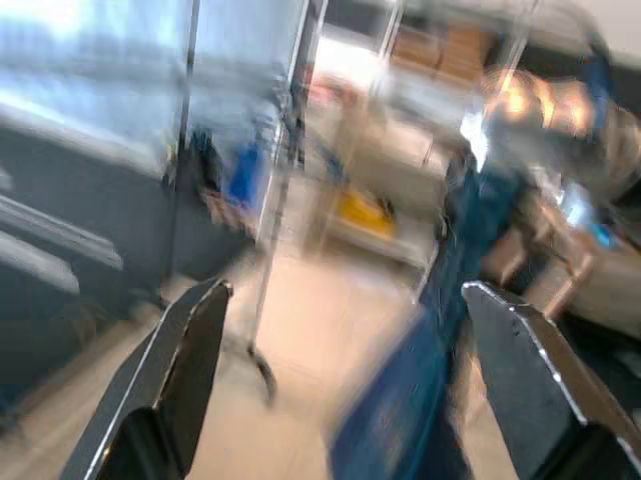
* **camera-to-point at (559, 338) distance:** 7.9 cm
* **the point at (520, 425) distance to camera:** 8.0 cm
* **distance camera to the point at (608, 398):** 6.7 cm
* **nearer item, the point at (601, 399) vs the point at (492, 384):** the point at (601, 399)
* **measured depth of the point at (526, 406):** 7.8 cm
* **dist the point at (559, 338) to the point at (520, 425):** 1.9 cm
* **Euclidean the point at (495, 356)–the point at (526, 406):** 1.6 cm
